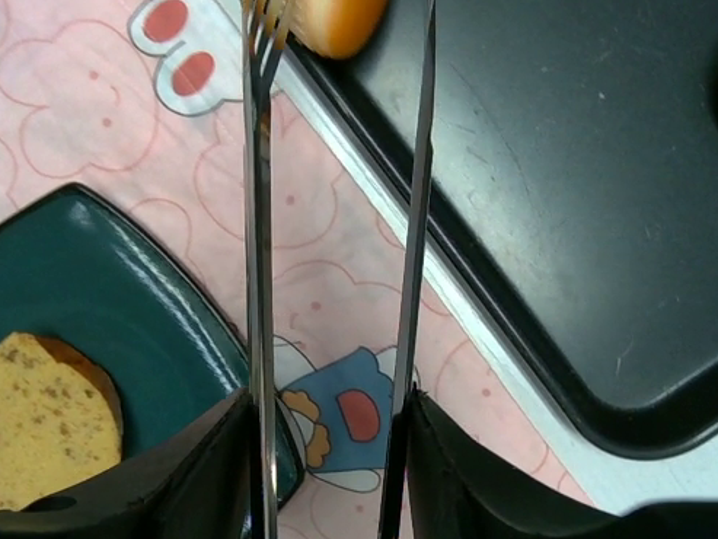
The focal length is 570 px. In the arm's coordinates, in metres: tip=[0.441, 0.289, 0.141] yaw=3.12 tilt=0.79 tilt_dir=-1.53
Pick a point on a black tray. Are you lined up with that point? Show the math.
Black tray: pixel (631, 235)
Spot straight below the gripper: (357, 347)
Error right in the picture ≈ 0.121 m
Error up in the picture ≈ 0.053 m
Picture right, in the arm's axes = (cos(yaw), sin(yaw)) = (cos(3.12), sin(3.12)) = (-1.000, 0.022)
Picture up, in the arm's axes = (-sin(yaw), cos(yaw)) = (-0.022, -1.000)
Move = error right · picture right + error up · picture up = 0.121 · (-1.000, 0.022) + 0.053 · (-0.022, -1.000) = (-0.122, -0.050) m
Goal = tip + move = (0.441, 0.289) + (-0.122, -0.050) = (0.319, 0.239) m
Length of the move = √((-0.122)² + (-0.050)²) = 0.132 m
Lined up (within 0.02 m)? 0.132 ≥ 0.02, so no
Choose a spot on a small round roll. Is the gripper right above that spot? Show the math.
Small round roll: pixel (340, 12)
Spot straight below the gripper: (357, 347)
Error right in the picture ≈ -0.005 m
Error up in the picture ≈ 0.127 m
Picture right, in the arm's axes = (cos(yaw), sin(yaw)) = (cos(3.12), sin(3.12)) = (-1.000, 0.022)
Picture up, in the arm's axes = (-sin(yaw), cos(yaw)) = (-0.022, -1.000)
Move = error right · picture right + error up · picture up = -0.005 · (-1.000, 0.022) + 0.127 · (-0.022, -1.000) = (0.002, -0.127) m
Goal = tip + move = (0.441, 0.289) + (0.002, -0.127) = (0.443, 0.162) m
Length of the move = √(0.002² + (-0.127)²) = 0.127 m
Lined up (within 0.02 m)? 0.127 ≥ 0.02, so no
